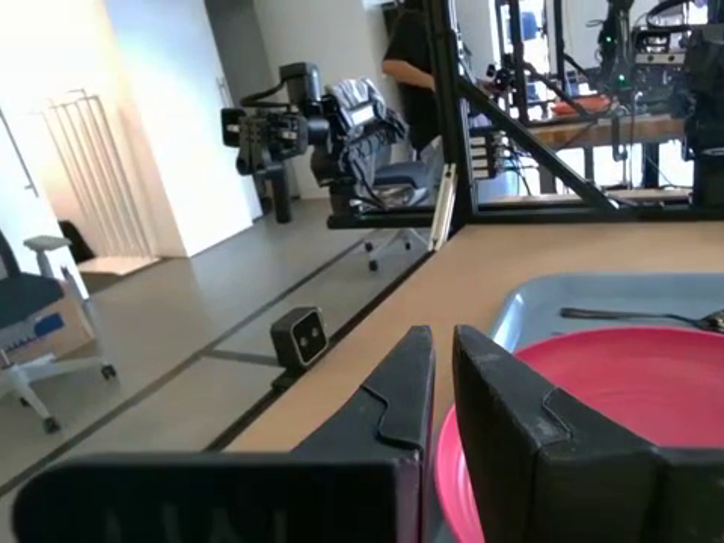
Query: Quick one: depth of the spot at pixel (513, 263), in meters?
Result: About 0.65 m
Query: I need to know: is the spot at pixel (95, 243) over 12 m from the camera?
Result: Nope
Query: Estimate the camera's range to the spot at pixel (257, 58). In meters, please.
Result: About 5.01 m
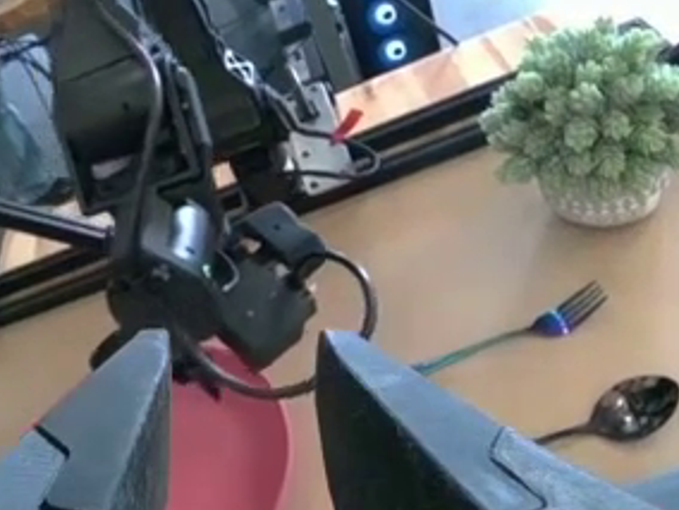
Query: Quick one: depth of the spot at pixel (170, 264), in meters?
Result: About 0.42 m
Query: I need to know: is the spot at pixel (565, 53) over 0.9 m from the camera?
Result: Nope
Query: Estimate the camera's range to the spot at pixel (108, 75). In meters, please.
Result: About 0.41 m
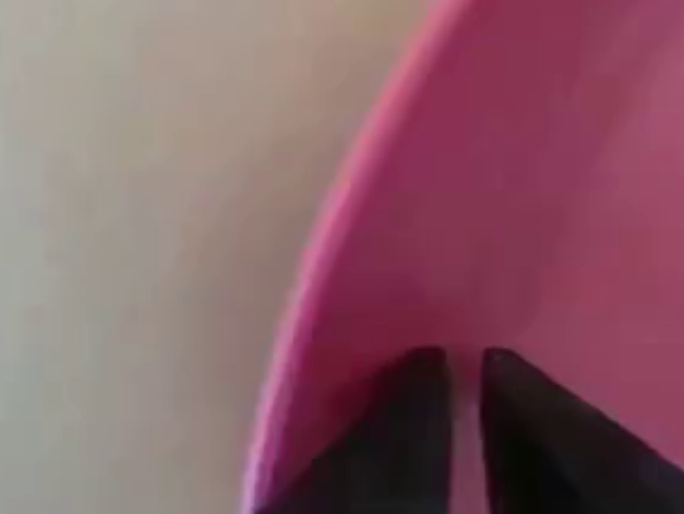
Query: Quick one: depth of the spot at pixel (574, 90), in meters?
Result: About 0.11 m
Query: I need to know: is the spot at pixel (526, 210) over 0.2 m from the camera?
Result: Nope
Query: Estimate the camera's range to the spot at pixel (94, 291). In meters, please.
Result: About 0.11 m
